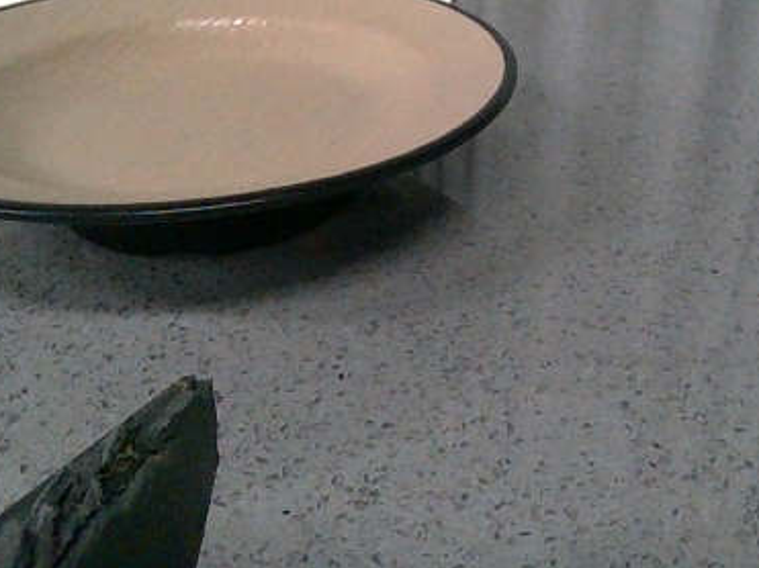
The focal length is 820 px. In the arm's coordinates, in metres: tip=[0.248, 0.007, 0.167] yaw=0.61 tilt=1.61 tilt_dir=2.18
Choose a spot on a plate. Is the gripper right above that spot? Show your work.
Plate: at (205, 97)
Where the gripper would land: below the image
Offset right in the image ≈ -0.113 m
Offset up in the image ≈ 0.236 m
Image right, in the arm's axes = (cos(yaw), sin(yaw)) = (cos(0.61), sin(0.61)) = (0.820, 0.573)
Image up, in the arm's axes = (-sin(yaw), cos(yaw)) = (-0.573, 0.820)
Move = offset right · image right + offset up · image up = -0.113 · (0.820, 0.573) + 0.236 · (-0.573, 0.820) = (-0.228, 0.129) m
Target = tip + move = (0.248, 0.007) + (-0.228, 0.129) = (0.020, 0.136) m
Length of the move = √((-0.228)² + 0.129²) = 0.262 m
Lined up (within 0.02 m)? 0.262 ≥ 0.02, so no
